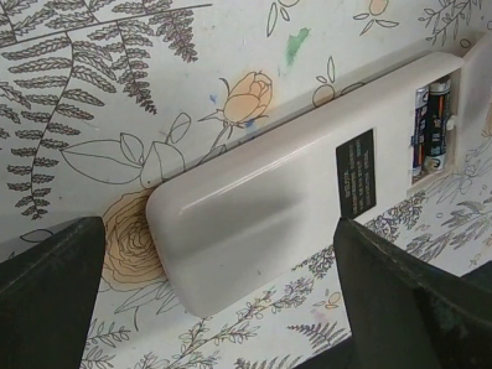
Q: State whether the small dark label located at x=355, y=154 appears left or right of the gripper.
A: right
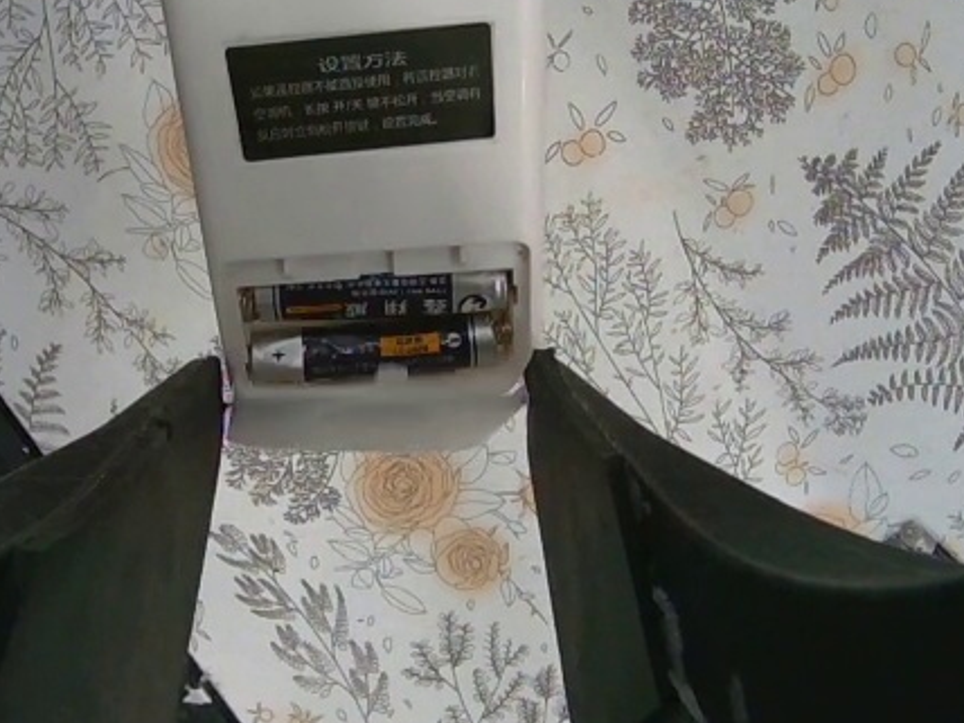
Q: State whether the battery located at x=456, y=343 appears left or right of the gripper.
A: right
